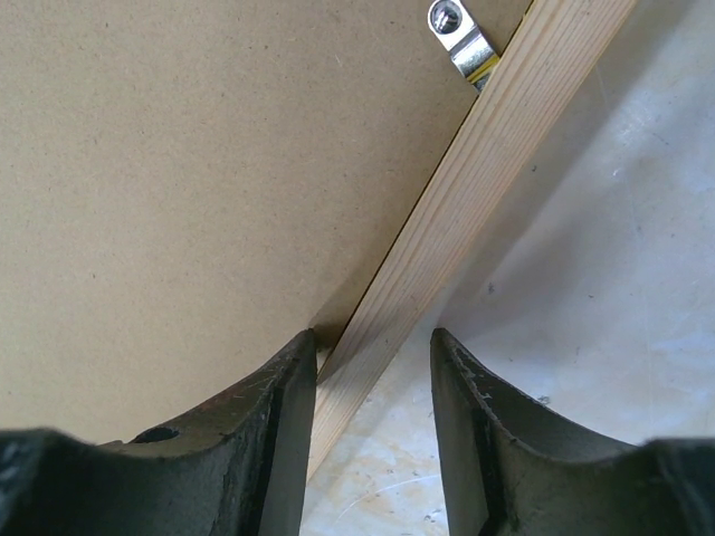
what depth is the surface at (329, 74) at 110 mm
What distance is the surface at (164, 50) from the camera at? 121 mm
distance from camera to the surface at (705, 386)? 127 mm
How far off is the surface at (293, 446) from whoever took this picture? 98 mm
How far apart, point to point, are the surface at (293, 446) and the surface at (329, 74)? 81 mm
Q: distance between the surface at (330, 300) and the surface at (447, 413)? 52 mm
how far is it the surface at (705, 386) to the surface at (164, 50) 168 mm
